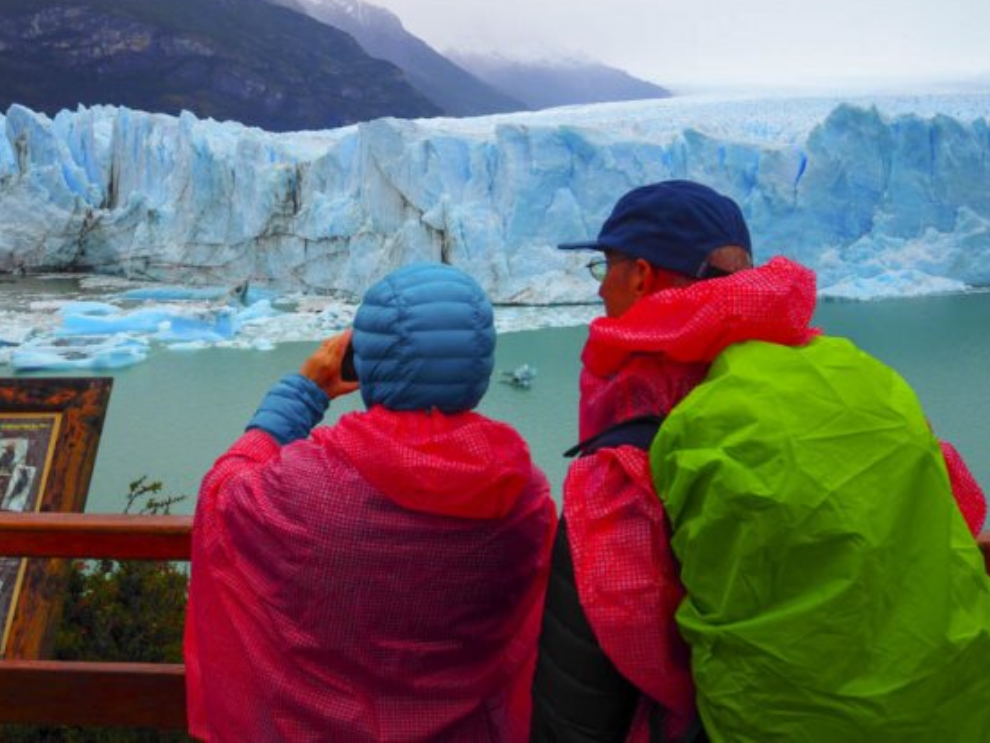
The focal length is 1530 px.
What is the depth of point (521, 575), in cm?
222.3
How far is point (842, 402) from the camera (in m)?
1.875
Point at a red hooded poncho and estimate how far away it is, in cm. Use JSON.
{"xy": [370, 582], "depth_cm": 215.2}
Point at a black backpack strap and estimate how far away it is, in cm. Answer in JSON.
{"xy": [621, 437], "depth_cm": 203.6}
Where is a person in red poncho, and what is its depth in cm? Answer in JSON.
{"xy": [612, 487], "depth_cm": 198.4}
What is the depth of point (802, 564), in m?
1.840
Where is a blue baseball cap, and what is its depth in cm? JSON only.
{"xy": [671, 227], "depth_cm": 228.0}
